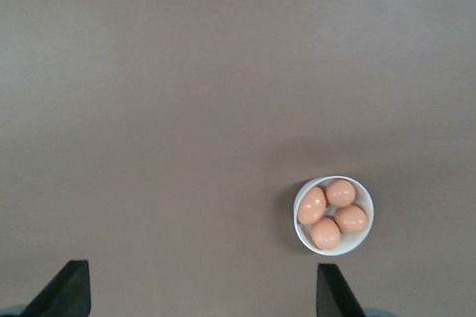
What is the depth gap between the gripper fingertips and the bowl near <299, 233>, along the approach direction only? 0.394 m
What lateral correction lines the TCP up with the bowl near <299, 233>? 0.114 m right
